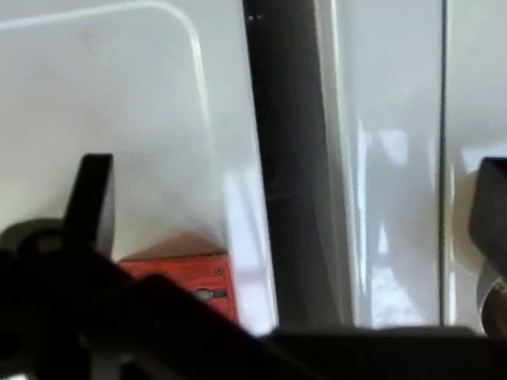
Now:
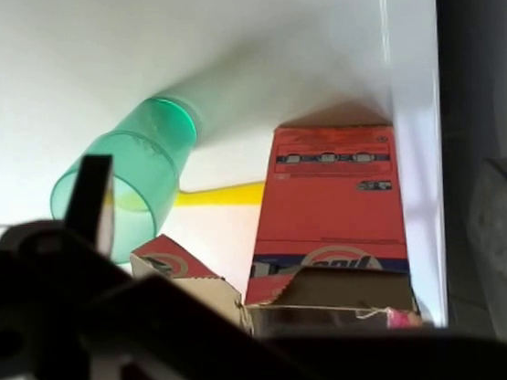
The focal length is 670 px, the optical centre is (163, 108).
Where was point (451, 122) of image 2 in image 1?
[279, 217]
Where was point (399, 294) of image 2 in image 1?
out of view
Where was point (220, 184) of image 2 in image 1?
hidden
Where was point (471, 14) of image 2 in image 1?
[290, 127]
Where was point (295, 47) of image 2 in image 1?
[130, 187]
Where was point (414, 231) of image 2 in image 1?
hidden
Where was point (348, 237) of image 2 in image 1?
out of view
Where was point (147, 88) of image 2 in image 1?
out of view
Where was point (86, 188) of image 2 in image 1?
on the gripper
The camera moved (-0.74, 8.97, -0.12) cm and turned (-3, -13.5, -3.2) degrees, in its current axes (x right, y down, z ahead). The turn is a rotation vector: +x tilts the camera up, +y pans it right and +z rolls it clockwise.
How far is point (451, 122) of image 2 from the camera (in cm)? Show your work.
Match in image 1: (279, 217)
Lens distortion: small
With the camera's turn undone = (279, 217) rotated by (3, 13.5, 3.2) degrees = (444, 199)
Parallax in y = 199 - 122 = 77 px
Pixels from centre = 199 - 108 = 91 px
Depth = (focal length * move down - pixels from centre * move ahead) / parallax = (670 * 8.97 - 91 * (-0.12)) / 77 = (6009.9 - (-10.92)) / 77 = 6020.82 / 77 = 78.2 cm
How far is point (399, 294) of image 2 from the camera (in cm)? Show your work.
Match in image 1: out of view, so can't triangulate
Estimated depth ≈ 40.8 cm
